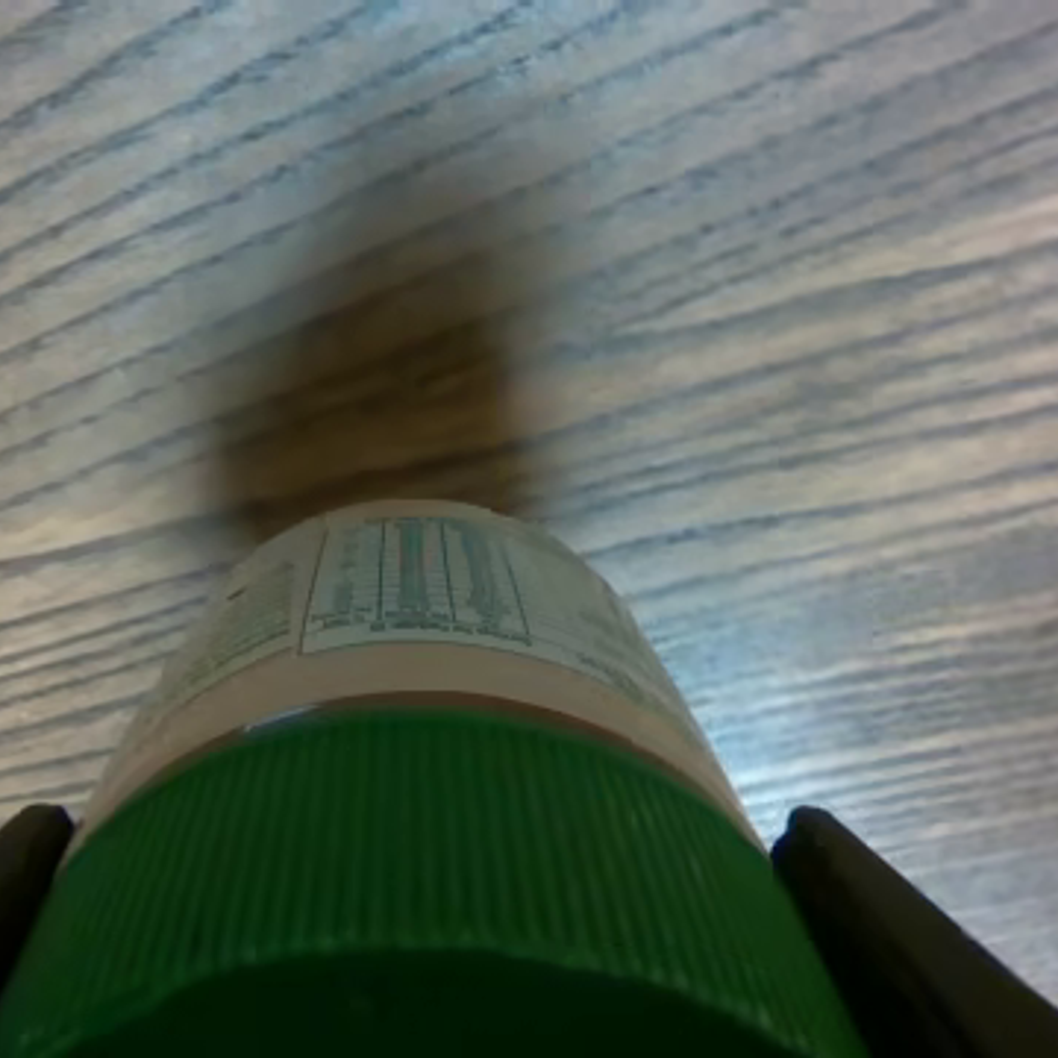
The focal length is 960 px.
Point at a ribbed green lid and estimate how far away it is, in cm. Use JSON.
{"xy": [407, 880], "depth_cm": 5.8}
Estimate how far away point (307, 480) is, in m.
0.162
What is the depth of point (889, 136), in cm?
14.1
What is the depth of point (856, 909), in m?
0.070
